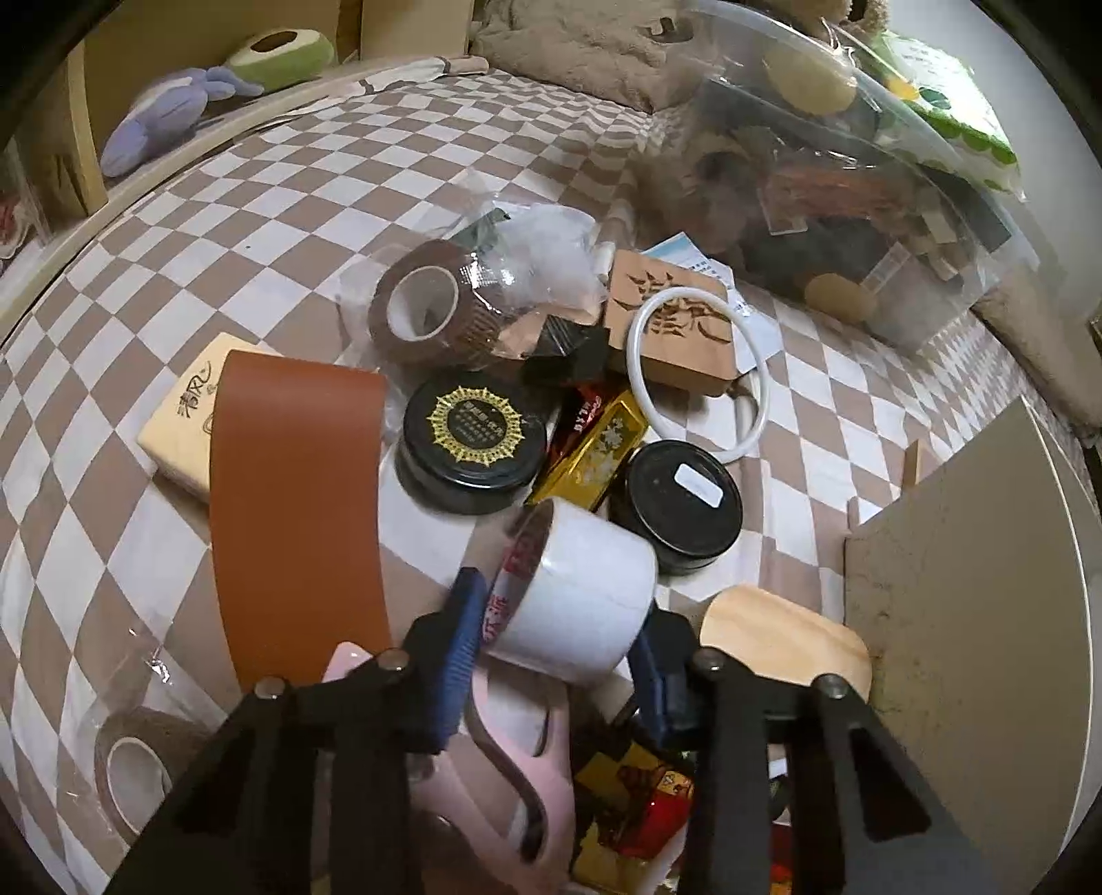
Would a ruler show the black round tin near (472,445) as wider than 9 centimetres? nope
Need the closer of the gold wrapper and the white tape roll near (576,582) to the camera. white tape roll
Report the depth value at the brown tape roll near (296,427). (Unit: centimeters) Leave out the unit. 8.7
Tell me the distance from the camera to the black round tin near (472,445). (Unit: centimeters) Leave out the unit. 13.2
